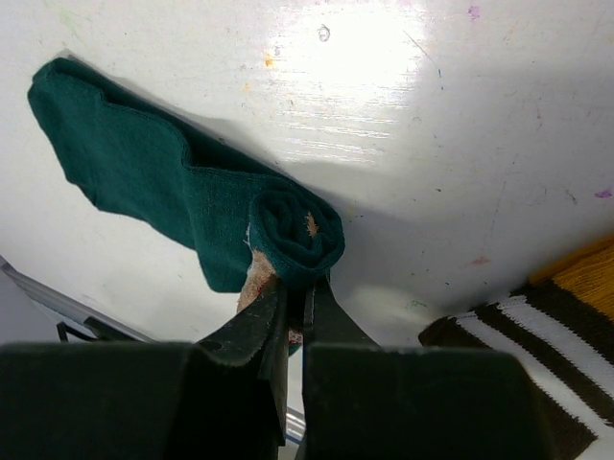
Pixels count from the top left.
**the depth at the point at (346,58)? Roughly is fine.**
100 millimeters

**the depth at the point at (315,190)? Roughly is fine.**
139 millimeters

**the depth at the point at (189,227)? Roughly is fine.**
190 millimeters

